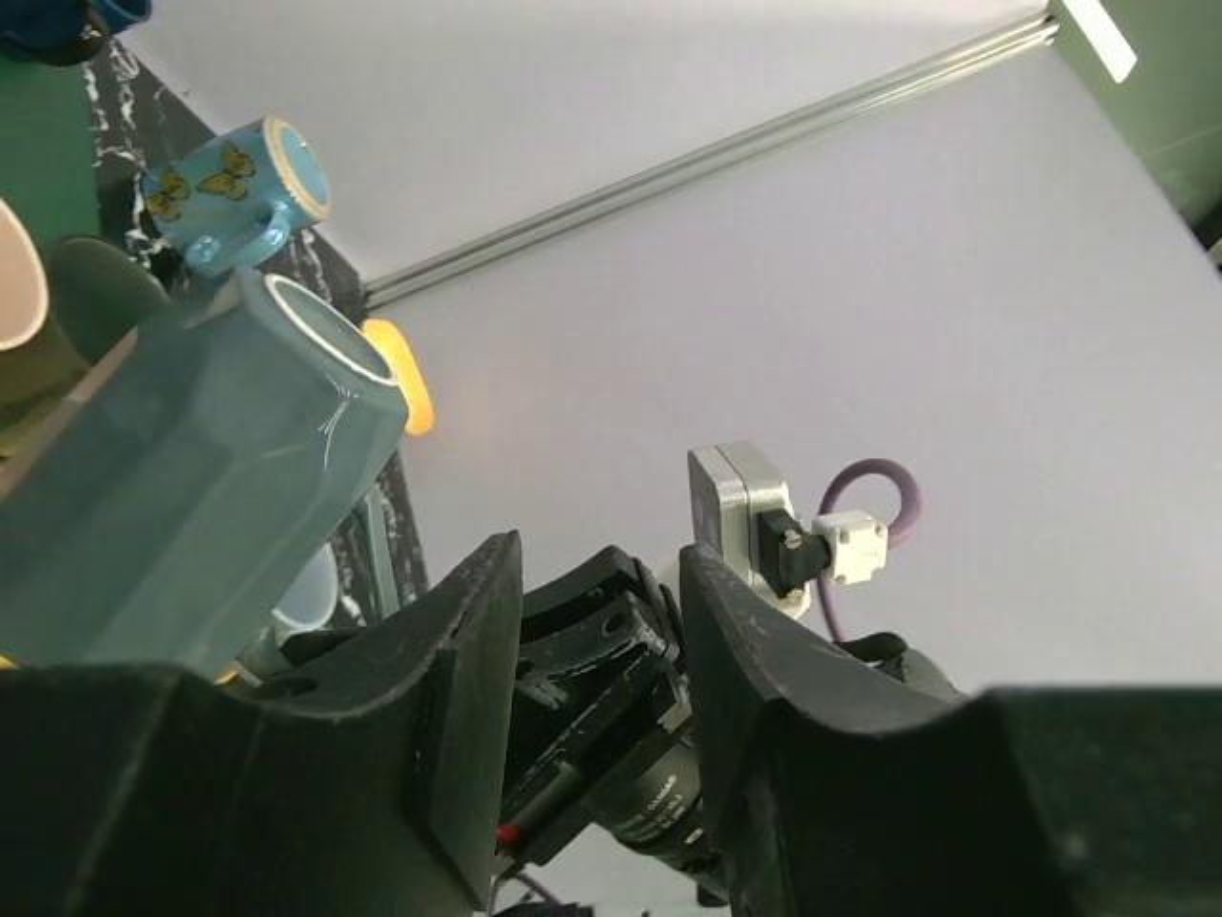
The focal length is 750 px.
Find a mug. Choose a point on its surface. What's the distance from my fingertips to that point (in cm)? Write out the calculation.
Where the fingertips would meet: pixel (604, 562), depth ≈ 14.9 cm
Mug: pixel (231, 201), depth ≈ 56.0 cm
Ahead = object depth − fingertip depth = 56.0 − 14.9 = 41.1 cm
Right of the fingertips ≈ -28.8 cm
Down from the fingertips ≈ -22.0 cm
Distance = √(ahead² + right² + down²) = √(41.1² + (-28.8)² + (-22.0)²) = 54.8 cm
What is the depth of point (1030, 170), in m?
0.891
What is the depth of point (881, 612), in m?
0.792
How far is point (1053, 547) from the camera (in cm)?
77.2
